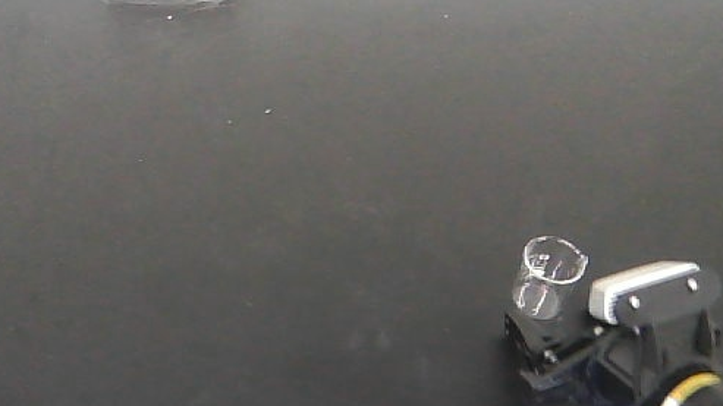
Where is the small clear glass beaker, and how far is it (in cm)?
(550, 264), 61.7 cm
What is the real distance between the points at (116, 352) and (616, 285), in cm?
38.2
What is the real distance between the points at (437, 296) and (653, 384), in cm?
19.6
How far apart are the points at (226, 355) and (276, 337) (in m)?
0.044
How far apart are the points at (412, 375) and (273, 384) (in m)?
0.112
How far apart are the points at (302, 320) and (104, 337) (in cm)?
16.6
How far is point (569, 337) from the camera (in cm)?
52.8
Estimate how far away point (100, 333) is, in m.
0.603
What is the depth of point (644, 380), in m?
0.475
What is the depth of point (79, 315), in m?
0.617
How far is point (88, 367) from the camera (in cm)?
58.2
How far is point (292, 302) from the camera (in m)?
0.627
